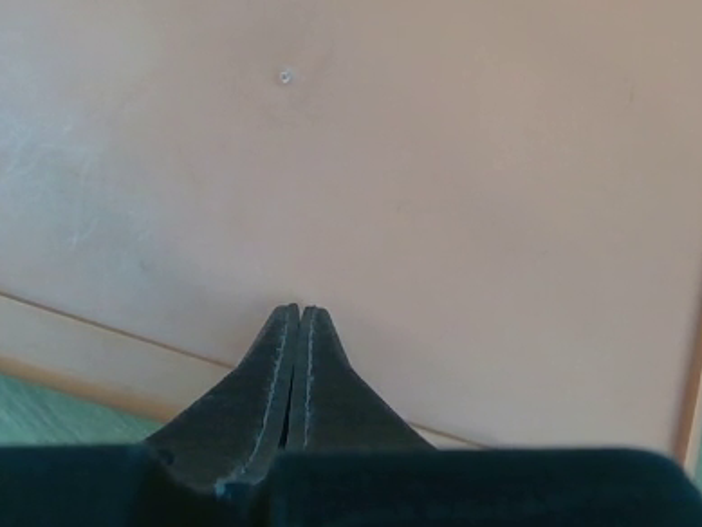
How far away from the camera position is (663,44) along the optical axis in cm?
17.5

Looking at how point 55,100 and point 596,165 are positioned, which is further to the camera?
point 596,165

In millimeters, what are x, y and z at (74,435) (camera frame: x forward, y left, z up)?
(277, 108, -67)

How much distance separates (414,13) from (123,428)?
0.200m

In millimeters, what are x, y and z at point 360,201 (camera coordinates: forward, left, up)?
(156, -2, 14)

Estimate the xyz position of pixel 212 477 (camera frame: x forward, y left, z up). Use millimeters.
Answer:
(67, 13, -20)

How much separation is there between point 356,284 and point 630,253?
0.066m

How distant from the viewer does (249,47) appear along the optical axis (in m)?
0.156

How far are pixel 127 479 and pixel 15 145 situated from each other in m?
0.127

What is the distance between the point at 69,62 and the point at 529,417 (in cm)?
12.5

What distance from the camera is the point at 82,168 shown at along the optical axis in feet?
0.477

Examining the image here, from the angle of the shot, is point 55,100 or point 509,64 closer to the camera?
point 55,100

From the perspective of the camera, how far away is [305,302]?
151 mm

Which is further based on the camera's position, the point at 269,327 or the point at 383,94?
the point at 383,94

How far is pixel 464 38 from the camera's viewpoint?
0.165 metres

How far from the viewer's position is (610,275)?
0.164 meters

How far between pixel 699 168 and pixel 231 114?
113 millimetres

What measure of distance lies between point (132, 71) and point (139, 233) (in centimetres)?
3.6

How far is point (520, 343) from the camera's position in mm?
158

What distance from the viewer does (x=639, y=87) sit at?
0.173 metres

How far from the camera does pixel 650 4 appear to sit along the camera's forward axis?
0.578ft
